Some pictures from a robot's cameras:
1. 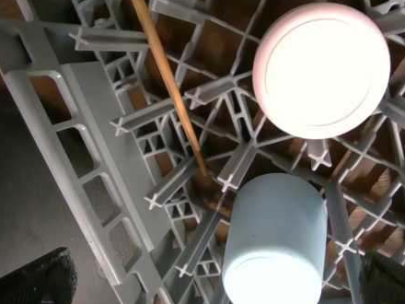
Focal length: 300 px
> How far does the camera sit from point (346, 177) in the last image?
24.2 cm
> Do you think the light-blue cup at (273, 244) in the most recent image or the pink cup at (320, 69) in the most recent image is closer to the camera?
the pink cup
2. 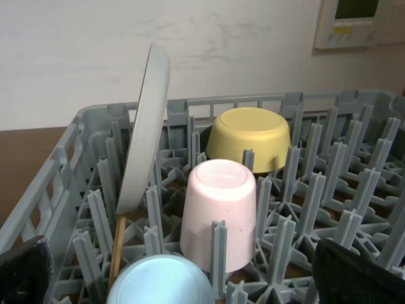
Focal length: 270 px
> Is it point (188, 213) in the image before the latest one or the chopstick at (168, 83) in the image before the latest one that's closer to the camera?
the chopstick at (168, 83) in the image before the latest one
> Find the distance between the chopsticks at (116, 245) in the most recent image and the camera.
28.2 cm
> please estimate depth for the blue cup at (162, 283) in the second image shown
15.6 cm
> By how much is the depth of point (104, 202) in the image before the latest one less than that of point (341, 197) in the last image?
14.1 cm
